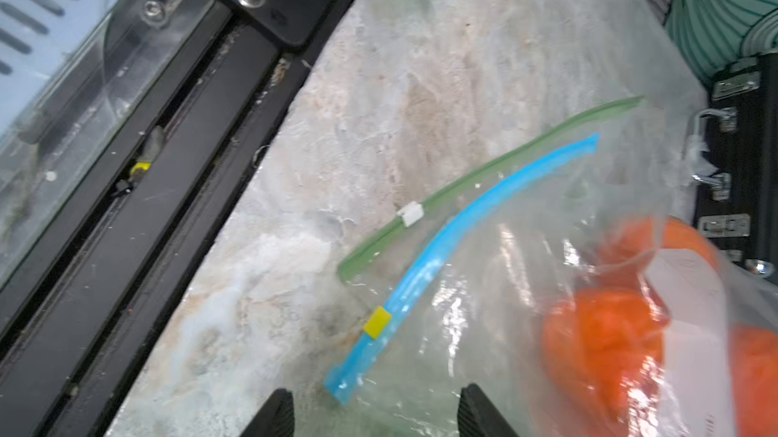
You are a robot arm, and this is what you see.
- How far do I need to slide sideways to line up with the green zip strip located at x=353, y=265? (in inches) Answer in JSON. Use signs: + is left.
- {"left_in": 0.5}
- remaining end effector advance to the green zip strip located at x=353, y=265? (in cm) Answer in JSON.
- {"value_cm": 10.8}
